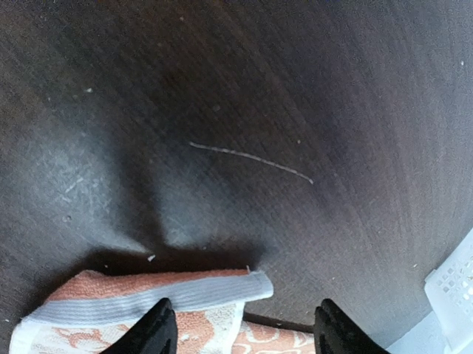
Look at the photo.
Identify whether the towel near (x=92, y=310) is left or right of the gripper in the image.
Left
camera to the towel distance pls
0.083 m
